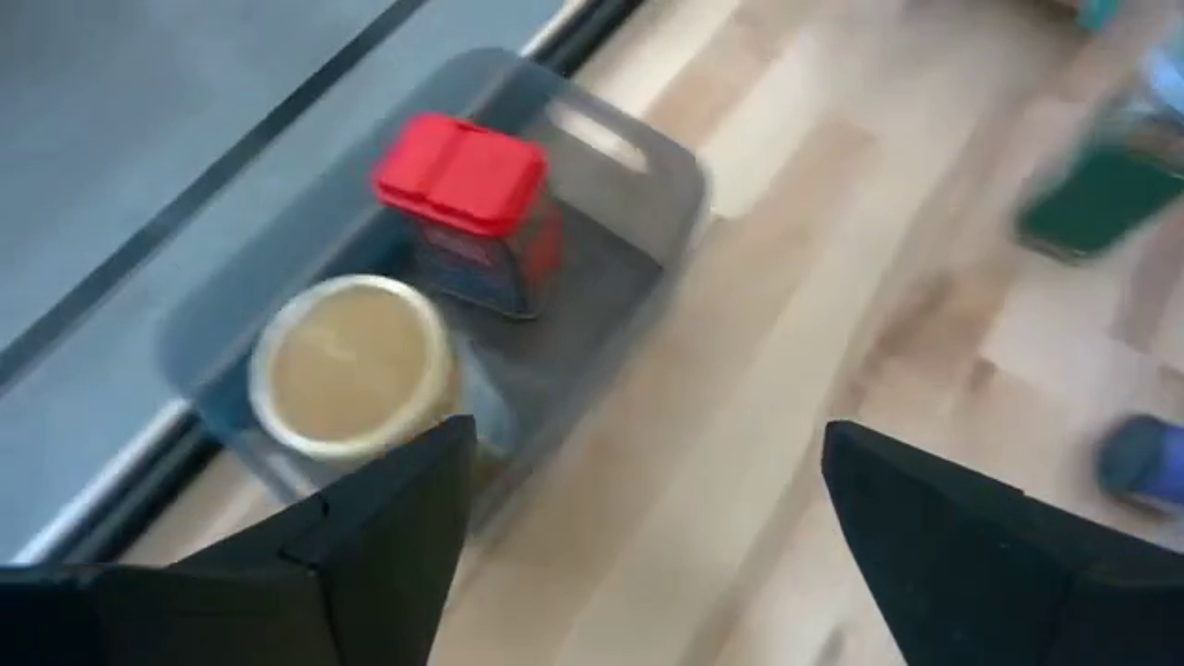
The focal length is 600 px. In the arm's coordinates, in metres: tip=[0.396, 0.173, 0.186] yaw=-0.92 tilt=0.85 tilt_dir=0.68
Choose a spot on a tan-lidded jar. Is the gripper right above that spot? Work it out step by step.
Tan-lidded jar: pixel (352, 361)
Going straight down, the gripper lands at: (637, 572)
Gap right in the picture ~ -0.089 m
Gap up in the picture ~ 0.048 m
Picture right, in the arm's axes = (cos(yaw), sin(yaw)) = (cos(-0.92), sin(-0.92)) = (0.606, -0.796)
Picture up, in the arm's axes = (-sin(yaw), cos(yaw)) = (0.796, 0.606)
Move = gap right * picture right + gap up * picture up = -0.089 * (0.606, -0.796) + 0.048 * (0.796, 0.606) = (-0.016, 0.100) m
Target = tip + move = (0.396, 0.173) + (-0.016, 0.100) = (0.380, 0.273) m
Length of the move = sqrt((-0.016)**2 + 0.100**2) = 0.101 m
Lined up (within 0.02 m)? 0.101 >= 0.02, so no
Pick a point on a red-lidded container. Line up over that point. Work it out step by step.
Red-lidded container: pixel (463, 185)
Going straight down, the gripper lands at: (637, 572)
Gap right in the picture ~ -0.066 m
Gap up in the picture ~ 0.132 m
Picture right, in the arm's axes = (cos(yaw), sin(yaw)) = (cos(-0.92), sin(-0.92)) = (0.606, -0.796)
Picture up, in the arm's axes = (-sin(yaw), cos(yaw)) = (0.796, 0.606)
Move = gap right * picture right + gap up * picture up = -0.066 * (0.606, -0.796) + 0.132 * (0.796, 0.606) = (0.065, 0.133) m
Target = tip + move = (0.396, 0.173) + (0.065, 0.133) = (0.461, 0.306) m
Length of the move = sqrt(0.065**2 + 0.133**2) = 0.148 m
Lined up before the move (within 0.02 m)? 0.148 >= 0.02, so no
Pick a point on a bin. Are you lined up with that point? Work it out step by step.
Bin: pixel (611, 295)
Going straight down, the gripper lands at: (637, 572)
Gap right in the picture ~ -0.009 m
Gap up in the picture ~ 0.134 m
Picture right, in the arm's axes = (cos(yaw), sin(yaw)) = (cos(-0.92), sin(-0.92)) = (0.606, -0.796)
Picture up, in the arm's axes = (-sin(yaw), cos(yaw)) = (0.796, 0.606)
Move = gap right * picture right + gap up * picture up = -0.009 * (0.606, -0.796) + 0.134 * (0.796, 0.606) = (0.101, 0.088) m
Target = tip + move = (0.396, 0.173) + (0.101, 0.088) = (0.497, 0.261) m
Length of the move = sqrt(0.101**2 + 0.088**2) = 0.134 m
Lined up (within 0.02 m)? 0.134 >= 0.02, so no
